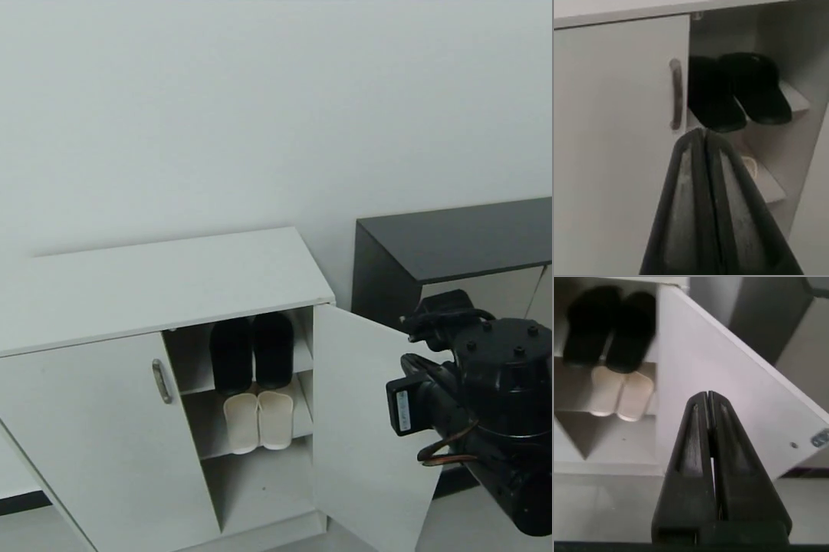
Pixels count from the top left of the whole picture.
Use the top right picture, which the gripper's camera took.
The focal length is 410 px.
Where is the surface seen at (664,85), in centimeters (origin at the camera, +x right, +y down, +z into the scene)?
(-2.4, -4.5, 36.2)

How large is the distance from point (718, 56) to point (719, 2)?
0.245 meters

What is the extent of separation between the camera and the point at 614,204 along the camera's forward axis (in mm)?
421

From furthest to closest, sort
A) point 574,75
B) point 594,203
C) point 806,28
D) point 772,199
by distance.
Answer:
point 772,199, point 806,28, point 594,203, point 574,75

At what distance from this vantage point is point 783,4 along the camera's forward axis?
21.35 inches

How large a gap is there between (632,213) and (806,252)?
0.300 meters

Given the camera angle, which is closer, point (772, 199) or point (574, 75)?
point (574, 75)

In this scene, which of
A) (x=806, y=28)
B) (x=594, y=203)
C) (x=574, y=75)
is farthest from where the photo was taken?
(x=806, y=28)

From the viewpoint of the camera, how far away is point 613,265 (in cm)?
48.2

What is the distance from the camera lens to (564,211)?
398 mm

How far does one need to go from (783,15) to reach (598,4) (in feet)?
0.992

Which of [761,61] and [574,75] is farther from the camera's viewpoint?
[761,61]

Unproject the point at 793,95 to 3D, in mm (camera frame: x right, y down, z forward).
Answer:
(129, -53, 538)

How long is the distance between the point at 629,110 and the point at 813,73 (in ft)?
0.821

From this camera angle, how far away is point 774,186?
0.632 meters

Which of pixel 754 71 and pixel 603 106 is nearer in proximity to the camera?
pixel 603 106

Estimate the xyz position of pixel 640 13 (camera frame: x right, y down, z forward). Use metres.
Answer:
(-0.039, -0.094, 0.317)

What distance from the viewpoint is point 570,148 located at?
1.176ft

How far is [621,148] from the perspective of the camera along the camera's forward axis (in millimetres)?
382

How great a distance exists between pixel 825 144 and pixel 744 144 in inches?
8.96

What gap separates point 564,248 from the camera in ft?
1.403

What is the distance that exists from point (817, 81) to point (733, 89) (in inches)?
3.96

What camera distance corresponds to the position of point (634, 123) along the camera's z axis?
372mm
